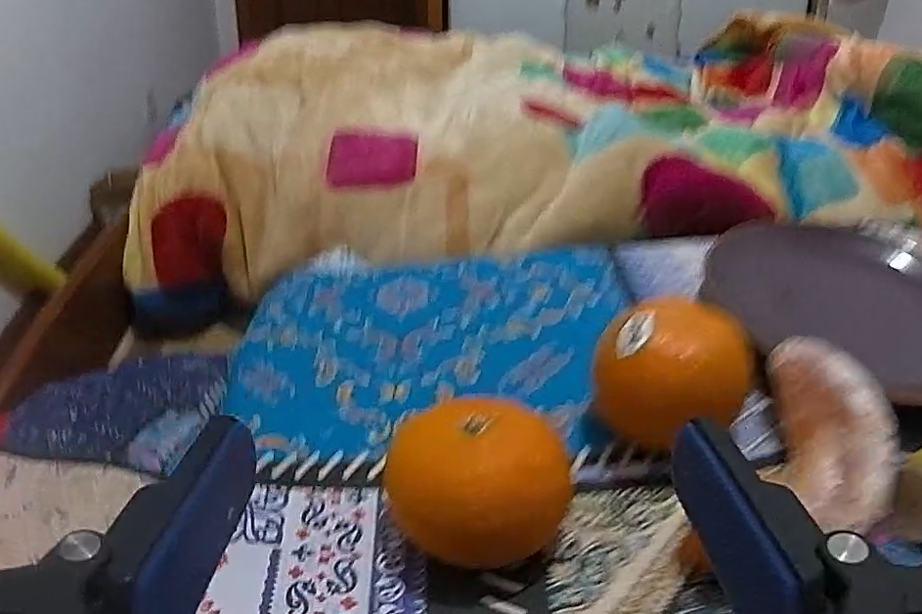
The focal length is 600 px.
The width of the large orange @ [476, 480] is 60mm.
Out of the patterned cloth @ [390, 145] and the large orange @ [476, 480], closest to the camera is the large orange.
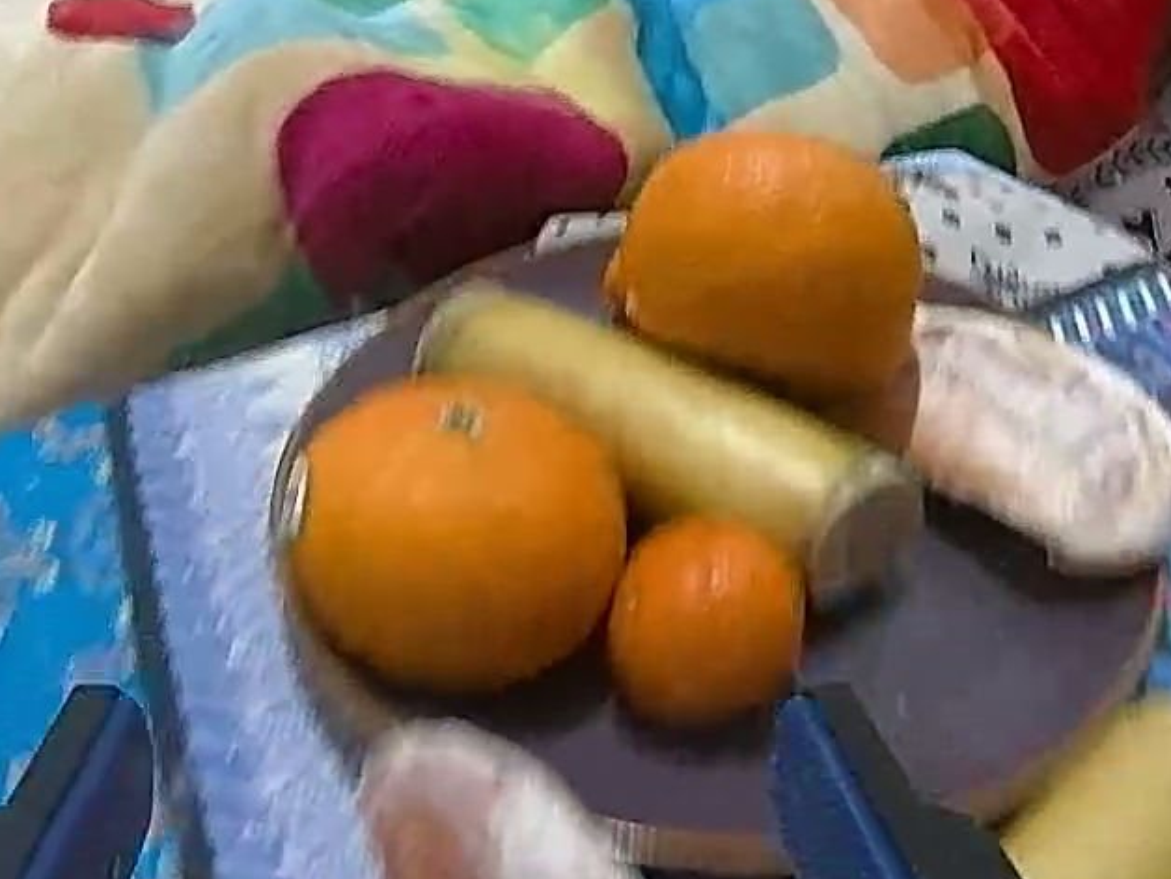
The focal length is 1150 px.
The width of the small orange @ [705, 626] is 35mm.
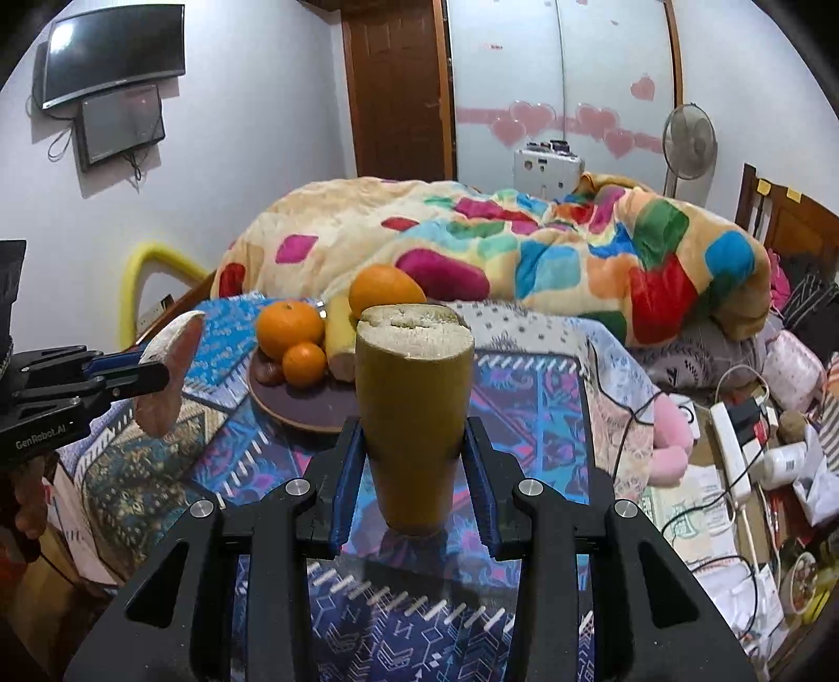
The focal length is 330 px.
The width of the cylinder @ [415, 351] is 33mm.
